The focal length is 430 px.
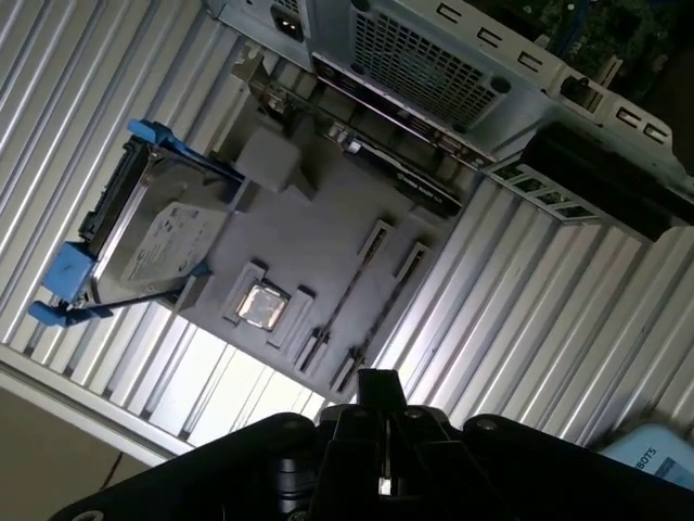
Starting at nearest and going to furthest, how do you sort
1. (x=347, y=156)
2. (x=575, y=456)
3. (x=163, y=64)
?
1. (x=575, y=456)
2. (x=347, y=156)
3. (x=163, y=64)

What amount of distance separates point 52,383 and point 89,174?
192 mm

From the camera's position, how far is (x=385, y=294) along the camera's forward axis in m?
0.372

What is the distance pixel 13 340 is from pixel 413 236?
1.215 feet

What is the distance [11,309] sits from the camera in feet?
1.248

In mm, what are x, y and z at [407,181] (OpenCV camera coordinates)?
(40, -57, 294)

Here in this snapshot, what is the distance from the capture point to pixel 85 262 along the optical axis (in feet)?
0.714

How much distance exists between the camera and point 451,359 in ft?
1.255

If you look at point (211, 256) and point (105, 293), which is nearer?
point (105, 293)

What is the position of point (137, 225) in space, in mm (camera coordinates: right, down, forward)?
(-116, -22, 234)

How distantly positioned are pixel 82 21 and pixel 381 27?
293 millimetres

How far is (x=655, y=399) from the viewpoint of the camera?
0.385 metres

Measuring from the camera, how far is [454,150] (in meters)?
0.337

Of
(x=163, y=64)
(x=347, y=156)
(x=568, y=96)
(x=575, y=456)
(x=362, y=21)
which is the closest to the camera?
(x=575, y=456)

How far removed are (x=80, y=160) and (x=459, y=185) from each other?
332 mm

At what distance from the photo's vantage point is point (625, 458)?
35.9 cm

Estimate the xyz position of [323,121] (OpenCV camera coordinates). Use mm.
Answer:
(-17, -100, 297)

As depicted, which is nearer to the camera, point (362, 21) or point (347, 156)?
point (362, 21)

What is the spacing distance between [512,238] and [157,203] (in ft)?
0.936

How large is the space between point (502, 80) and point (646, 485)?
18.8cm

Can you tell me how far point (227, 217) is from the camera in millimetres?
359

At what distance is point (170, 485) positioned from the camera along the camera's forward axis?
83 millimetres

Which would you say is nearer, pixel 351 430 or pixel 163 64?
pixel 351 430
